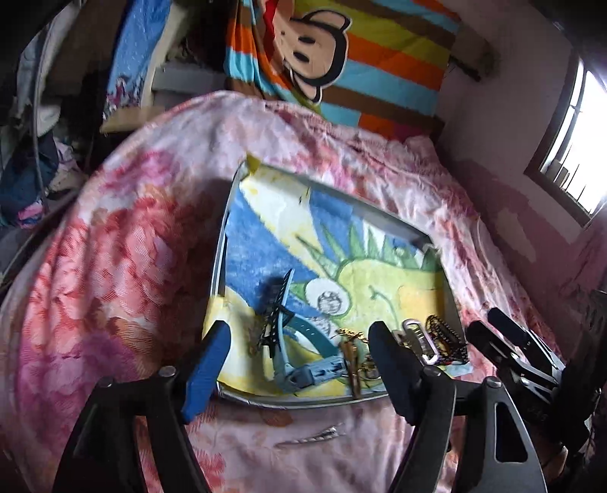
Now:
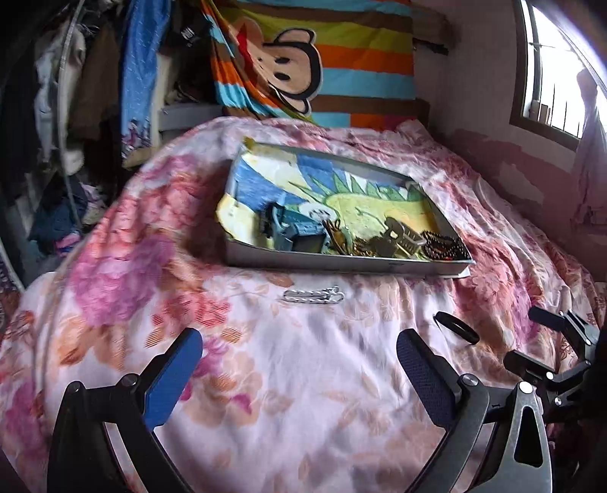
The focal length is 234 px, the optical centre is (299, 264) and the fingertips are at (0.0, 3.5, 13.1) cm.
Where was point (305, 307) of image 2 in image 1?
[304, 449]
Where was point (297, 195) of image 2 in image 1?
[304, 265]
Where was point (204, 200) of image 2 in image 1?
[177, 252]
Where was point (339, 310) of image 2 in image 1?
[337, 447]
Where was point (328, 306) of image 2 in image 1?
[327, 443]
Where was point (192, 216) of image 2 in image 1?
[160, 284]
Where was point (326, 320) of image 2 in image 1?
[325, 465]
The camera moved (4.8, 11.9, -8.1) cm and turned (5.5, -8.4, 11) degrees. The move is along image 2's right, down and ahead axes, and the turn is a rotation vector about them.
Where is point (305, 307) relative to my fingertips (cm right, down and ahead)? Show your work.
Match in image 1: (304, 449)
Lens distortion: too large to triangulate
Depth by eye ≈ 20.5 cm
Right of the camera = (x - centre x) * depth / focal length = (305 - 299) * 20.5 / 234 = 0.5 cm
Down from the camera = (y - centre y) * depth / focal length = (307 - 264) * 20.5 / 234 = 3.8 cm
From the fingertips = (right, down, depth) - fingertips = (0.5, 3.8, 20.5) - (0.0, 3.5, 13.1) = (0.5, 0.3, 7.4) cm
Is that point where the fingertips would close? no
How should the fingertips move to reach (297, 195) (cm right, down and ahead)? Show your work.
Match in image 1: (304, 265)
Lens distortion: small
Corrected for the turn = (304, 265) rotated by (-5.5, 8.4, -11) degrees = (341, 283)
Disparity in y = 283 - 195 = 88 px
Pixels from centre = 283 - 264 = 19 px
Depth = (focal length * move down - pixels from centre * move ahead) / disparity = (234 * 11.9 - 19 * (-8.1)) / 88 = (2784.6 - (-153.9)) / 88 = 2938.5 / 88 = 33.4 cm
Right of the camera ≈ -0.4 cm
Down from the camera ≈ -10.1 cm
From the fingertips = (right, down, depth) - fingertips = (-0.4, -10.1, 33.4) - (0.0, 3.5, 13.1) = (-0.4, -13.6, 20.3) cm
Is that point where the fingertips would close? no
